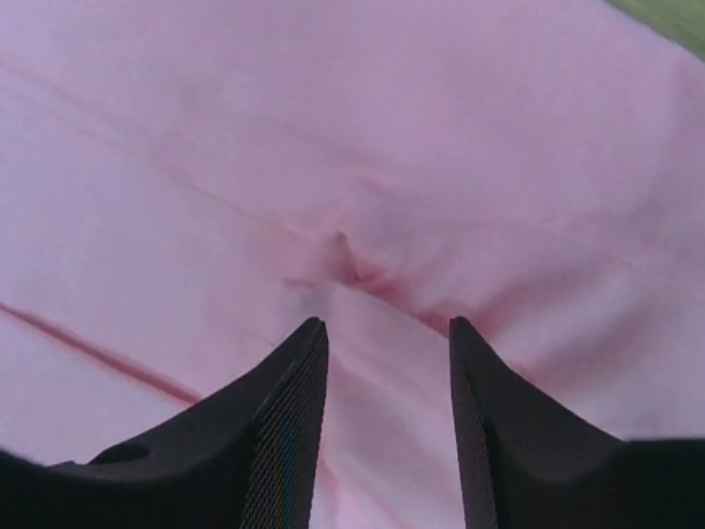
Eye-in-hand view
Figure out whether the pink cloth @ 214,99 lies left or right of the hand.
Left
how much further does the gripper need to advance to be level with the pink cloth @ 214,99
[millimetres] A rough figure will do.
57 millimeters
